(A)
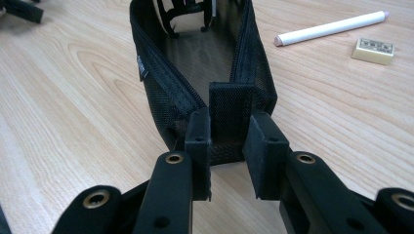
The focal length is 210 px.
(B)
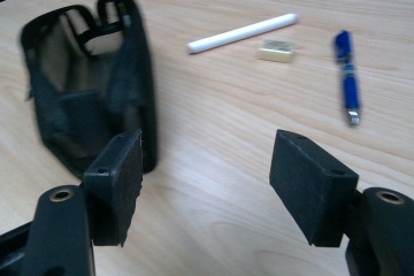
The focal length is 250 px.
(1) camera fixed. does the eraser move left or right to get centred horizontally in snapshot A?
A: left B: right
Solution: A
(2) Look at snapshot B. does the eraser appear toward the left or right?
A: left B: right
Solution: B
